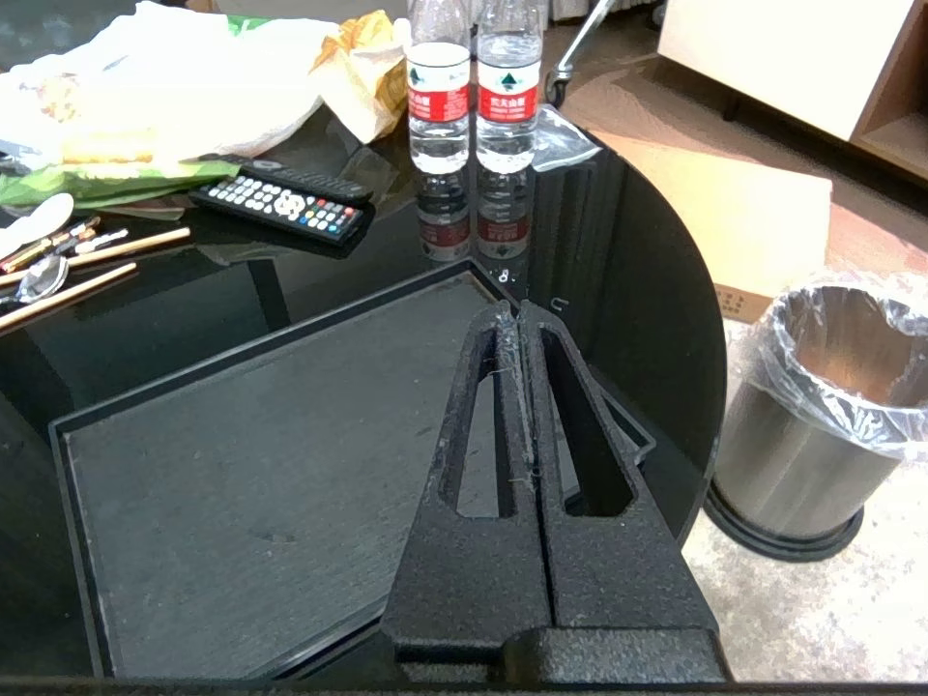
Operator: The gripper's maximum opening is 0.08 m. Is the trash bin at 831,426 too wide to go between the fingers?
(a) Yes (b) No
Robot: a
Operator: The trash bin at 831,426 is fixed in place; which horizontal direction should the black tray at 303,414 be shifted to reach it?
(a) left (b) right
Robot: b
